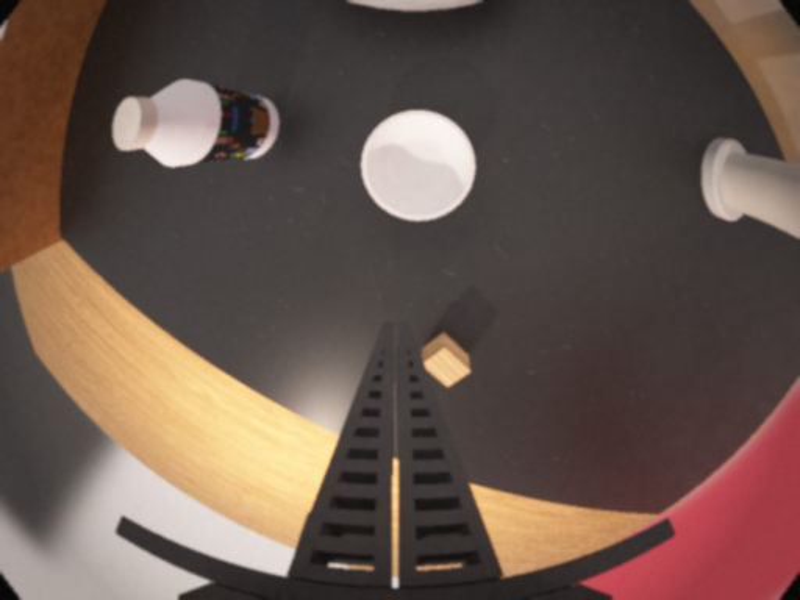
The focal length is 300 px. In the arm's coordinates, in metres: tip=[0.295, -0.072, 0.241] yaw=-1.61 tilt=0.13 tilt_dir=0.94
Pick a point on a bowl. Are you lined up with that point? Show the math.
Bowl: at (417, 164)
Spot straight below the gripper: (416, 238)
Gap right in the picture ~ 0.001 m
Gap up in the picture ~ 0.062 m
Picture right, in the arm's axes = (cos(yaw), sin(yaw)) = (cos(-1.61), sin(-1.61)) = (-0.039, -0.999)
Picture up, in the arm's axes = (-sin(yaw), cos(yaw)) = (0.999, -0.039)
Move = gap right * picture right + gap up * picture up = 0.001 * (-0.039, -0.999) + 0.062 * (0.999, -0.039) = (0.062, -0.003) m
Goal = tip + move = (0.295, -0.072) + (0.062, -0.003) = (0.357, -0.075) m
Length of the move = sqrt(0.062**2 + (-0.003)**2) = 0.062 m
Lined up (within 0.02 m)? 0.062 >= 0.02, so no
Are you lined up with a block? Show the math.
Block: at (446, 360)
Spot straight below the gripper: (416, 238)
Gap right in the picture ~ 0.033 m
Gap up in the picture ~ -0.104 m
Picture right, in the arm's axes = (cos(yaw), sin(yaw)) = (cos(-1.61), sin(-1.61)) = (-0.039, -0.999)
Picture up, in the arm's axes = (-sin(yaw), cos(yaw)) = (0.999, -0.039)
Move = gap right * picture right + gap up * picture up = 0.033 * (-0.039, -0.999) + (-0.104) * (0.999, -0.039) = (-0.105, -0.029) m
Goal = tip + move = (0.295, -0.072) + (-0.105, -0.029) = (0.190, -0.101) m
Length of the move = sqrt((-0.105)**2 + (-0.029)**2) = 0.109 m
Lined up (within 0.02 m)? 0.109 >= 0.02, so no
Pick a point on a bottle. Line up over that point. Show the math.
Bottle: at (196, 124)
Spot straight below the gripper: (416, 238)
Gap right in the picture ~ -0.125 m
Gap up in the picture ~ 0.098 m
Picture right, in the arm's axes = (cos(yaw), sin(yaw)) = (cos(-1.61), sin(-1.61)) = (-0.039, -0.999)
Picture up, in the arm's axes = (-sin(yaw), cos(yaw)) = (0.999, -0.039)
Move = gap right * picture right + gap up * picture up = -0.125 * (-0.039, -0.999) + 0.098 * (0.999, -0.039) = (0.103, 0.121) m
Goal = tip + move = (0.295, -0.072) + (0.103, 0.121) = (0.398, 0.049) m
Length of the move = sqrt(0.103**2 + 0.121**2) = 0.159 m
Already lined up (within 0.02 m)? 0.159 >= 0.02, so no
